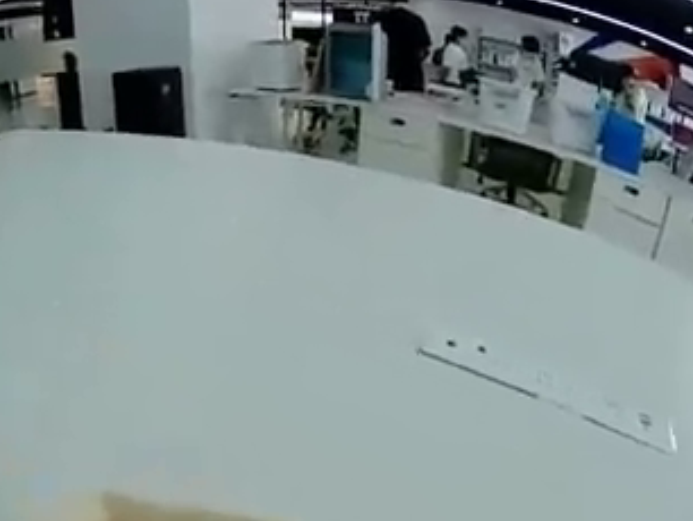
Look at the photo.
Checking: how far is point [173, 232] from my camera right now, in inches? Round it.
25in from the camera.

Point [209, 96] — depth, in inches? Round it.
Roughly 109in.

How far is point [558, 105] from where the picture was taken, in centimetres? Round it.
Maybe 211cm.

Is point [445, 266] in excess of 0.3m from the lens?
yep

